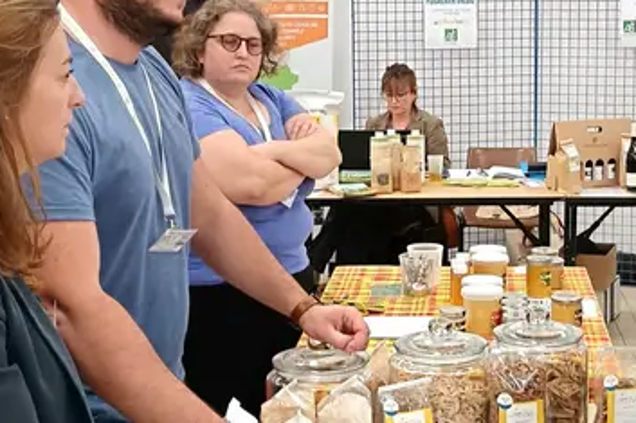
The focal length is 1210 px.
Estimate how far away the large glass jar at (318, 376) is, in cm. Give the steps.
Edge pixels: (272, 360), (365, 372)
Real size ≈ 16.0 cm
Size in the image = √((365 - 272)² + (372 - 360)²) = 94 px
Depth = focal length · real size / size in the image = 1210 · 16.0 / 94 = 206.0 cm
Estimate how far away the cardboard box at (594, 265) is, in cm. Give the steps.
Edge pixels: (598, 242), (598, 294)
Real size ≈ 28.4 cm
Size in the image = 294 - 242 = 52 px
Depth = focal length · real size / size in the image = 1210 · 28.4 / 52 = 660.8 cm
